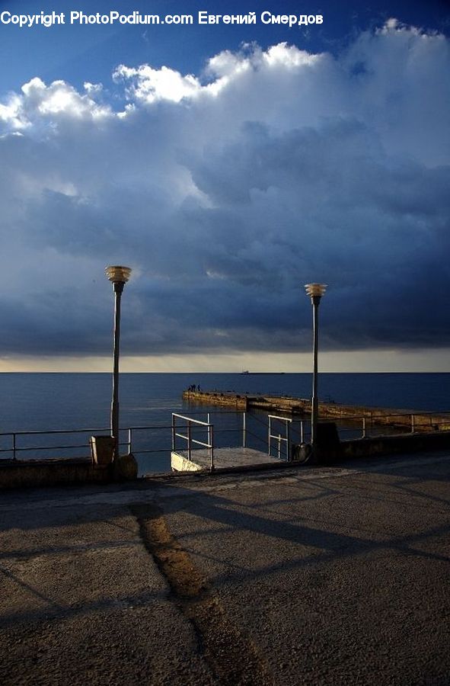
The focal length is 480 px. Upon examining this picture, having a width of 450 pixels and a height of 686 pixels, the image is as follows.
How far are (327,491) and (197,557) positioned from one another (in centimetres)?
377

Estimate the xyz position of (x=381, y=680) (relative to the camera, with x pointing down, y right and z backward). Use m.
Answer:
(2.27, 1.06, -3.24)

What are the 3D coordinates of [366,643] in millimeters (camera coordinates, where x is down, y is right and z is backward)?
(2286, 1078, -3664)

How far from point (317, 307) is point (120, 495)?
6.26 metres

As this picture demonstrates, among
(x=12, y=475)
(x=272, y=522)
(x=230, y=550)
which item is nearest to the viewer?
(x=230, y=550)

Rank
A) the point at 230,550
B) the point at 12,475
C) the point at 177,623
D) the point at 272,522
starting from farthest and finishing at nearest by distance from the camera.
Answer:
the point at 12,475 > the point at 272,522 > the point at 230,550 > the point at 177,623

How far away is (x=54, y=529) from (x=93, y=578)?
1.88m

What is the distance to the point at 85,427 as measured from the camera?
59.5 meters

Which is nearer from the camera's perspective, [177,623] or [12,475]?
[177,623]

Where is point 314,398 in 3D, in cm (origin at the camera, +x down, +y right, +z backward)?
(130, 211, -1130)

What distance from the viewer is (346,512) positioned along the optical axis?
23.5 feet

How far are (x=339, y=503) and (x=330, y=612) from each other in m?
3.68

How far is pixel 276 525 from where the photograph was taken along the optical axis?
21.4 feet

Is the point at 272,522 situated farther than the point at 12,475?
No

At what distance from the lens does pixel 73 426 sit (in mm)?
62375

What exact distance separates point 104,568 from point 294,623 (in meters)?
2.16

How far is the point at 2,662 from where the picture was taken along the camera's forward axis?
3430 millimetres

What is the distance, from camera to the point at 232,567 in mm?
5094

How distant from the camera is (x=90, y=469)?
9.20 m

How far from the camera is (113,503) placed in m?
7.73

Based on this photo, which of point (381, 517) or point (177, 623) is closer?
point (177, 623)

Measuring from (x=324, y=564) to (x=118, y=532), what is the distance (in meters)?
2.70

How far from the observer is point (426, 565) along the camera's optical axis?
519cm
